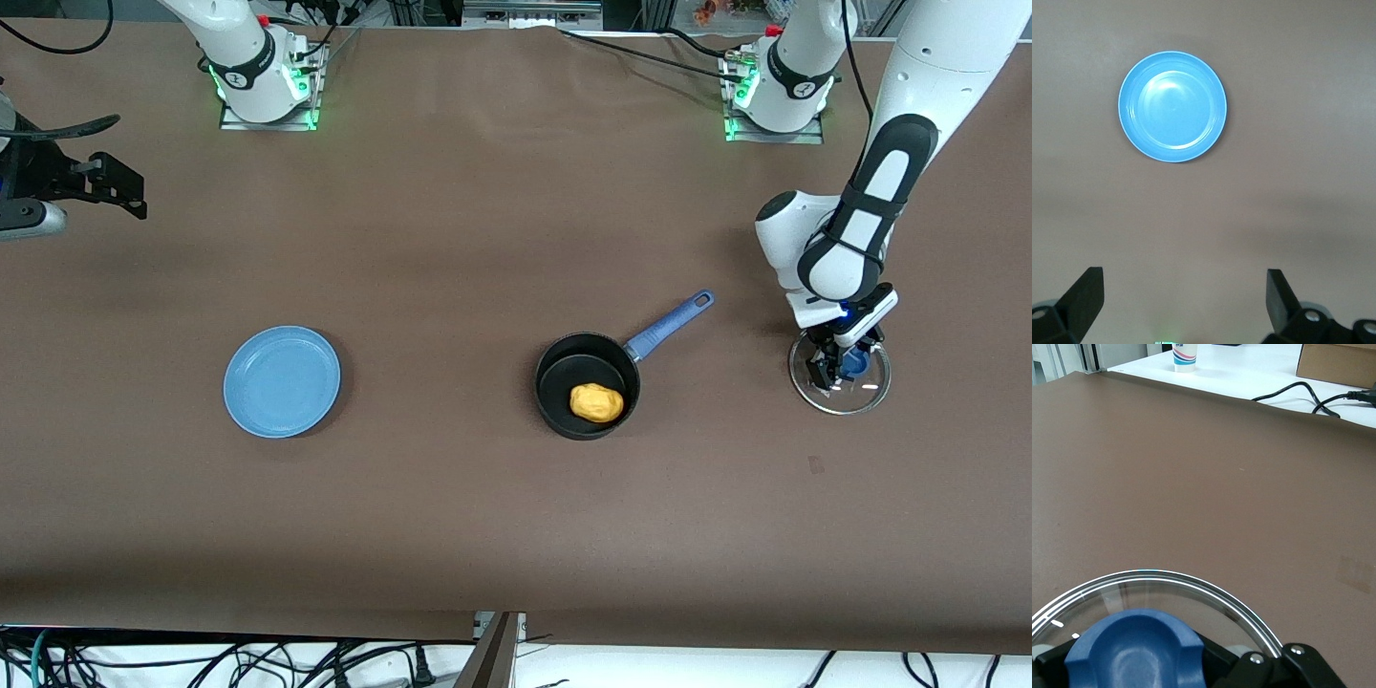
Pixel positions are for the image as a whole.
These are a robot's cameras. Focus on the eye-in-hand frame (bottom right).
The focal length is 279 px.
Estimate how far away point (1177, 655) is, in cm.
11.8
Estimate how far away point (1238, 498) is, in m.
0.282
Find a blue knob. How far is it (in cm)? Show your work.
Location: (1134, 648)
Edges: (1071, 648), (1203, 648)
Apparent span = 1203 - 1071 = 132 px
Physical span: about 5.4 cm
Depth = focal length * physical span / apparent span = 279 * 5.4 / 132 = 11.4 cm
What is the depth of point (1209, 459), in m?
0.342
